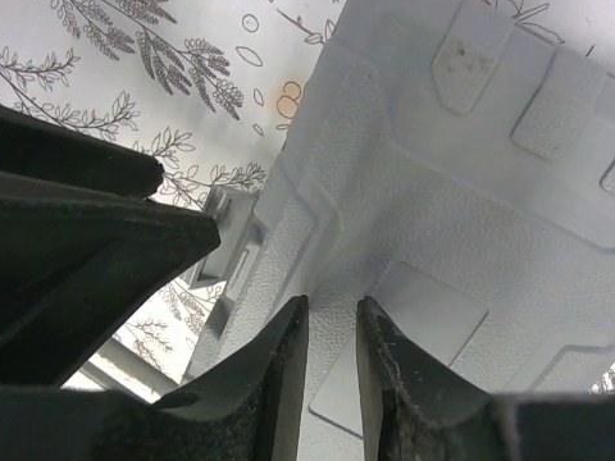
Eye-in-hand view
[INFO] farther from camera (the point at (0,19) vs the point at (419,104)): the point at (0,19)
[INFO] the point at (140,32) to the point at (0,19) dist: 63 mm
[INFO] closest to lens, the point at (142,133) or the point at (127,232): the point at (127,232)
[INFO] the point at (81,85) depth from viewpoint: 210 mm
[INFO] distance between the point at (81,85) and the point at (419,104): 150 mm
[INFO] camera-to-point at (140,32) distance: 196 mm
